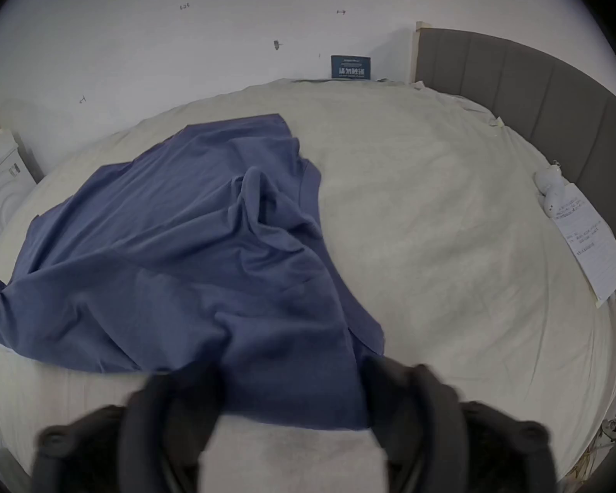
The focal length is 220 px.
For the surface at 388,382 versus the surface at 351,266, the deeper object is the surface at 351,266.
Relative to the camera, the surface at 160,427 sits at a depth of 5.3 centimetres.
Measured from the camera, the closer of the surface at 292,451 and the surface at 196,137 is the surface at 292,451.
